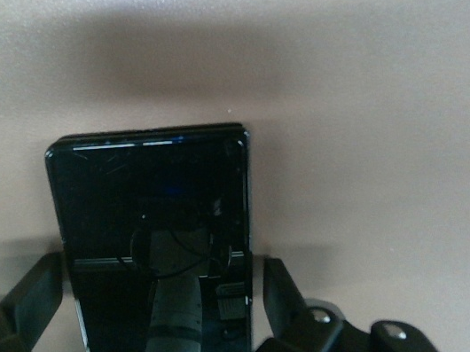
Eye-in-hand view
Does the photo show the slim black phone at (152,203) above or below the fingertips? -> Above
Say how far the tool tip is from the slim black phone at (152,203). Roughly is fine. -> Approximately 0.05 metres
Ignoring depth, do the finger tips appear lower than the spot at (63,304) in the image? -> No
